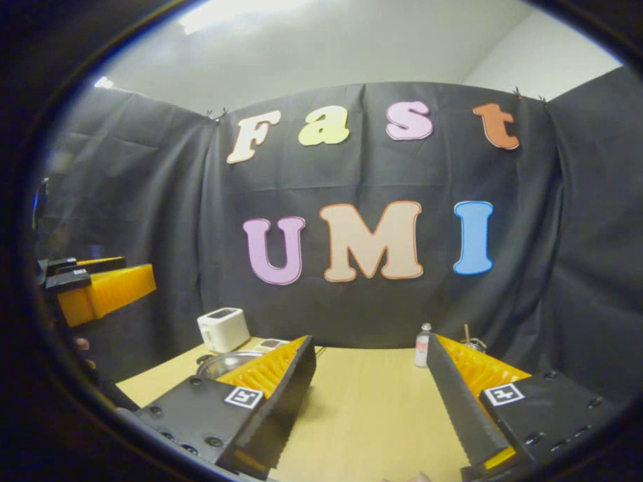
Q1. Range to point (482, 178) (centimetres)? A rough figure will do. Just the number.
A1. 52

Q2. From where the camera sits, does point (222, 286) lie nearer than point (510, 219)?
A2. no

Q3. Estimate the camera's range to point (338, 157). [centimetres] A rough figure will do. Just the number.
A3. 65

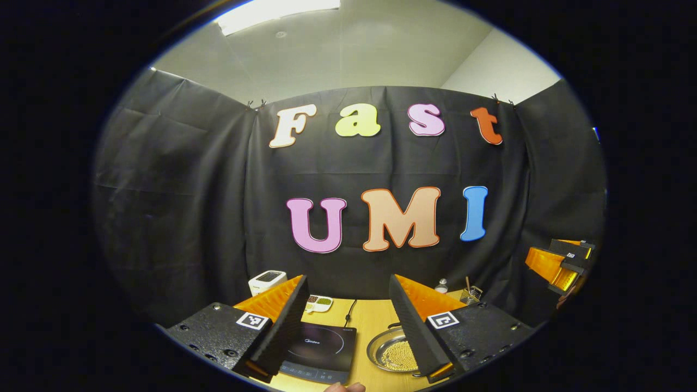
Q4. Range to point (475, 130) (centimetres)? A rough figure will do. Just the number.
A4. 66

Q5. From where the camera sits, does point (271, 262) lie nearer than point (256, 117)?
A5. yes

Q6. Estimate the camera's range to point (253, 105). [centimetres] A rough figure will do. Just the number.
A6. 111

